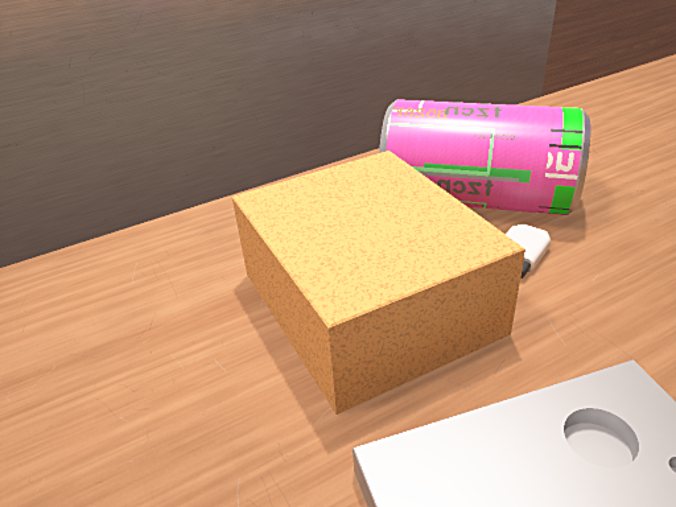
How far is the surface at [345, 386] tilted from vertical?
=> about 0 degrees
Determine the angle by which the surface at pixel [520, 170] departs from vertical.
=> about 15 degrees
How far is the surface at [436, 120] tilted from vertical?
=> about 64 degrees
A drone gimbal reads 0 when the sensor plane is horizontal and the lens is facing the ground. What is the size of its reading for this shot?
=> about 53 degrees
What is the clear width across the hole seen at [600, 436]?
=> about 0.027 metres
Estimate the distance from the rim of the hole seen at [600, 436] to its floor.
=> about 0.010 metres
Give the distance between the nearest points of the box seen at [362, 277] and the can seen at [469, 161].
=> about 0.008 metres
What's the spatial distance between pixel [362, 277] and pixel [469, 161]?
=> about 0.136 metres
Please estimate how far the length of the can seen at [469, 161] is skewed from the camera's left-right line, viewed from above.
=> about 15 degrees
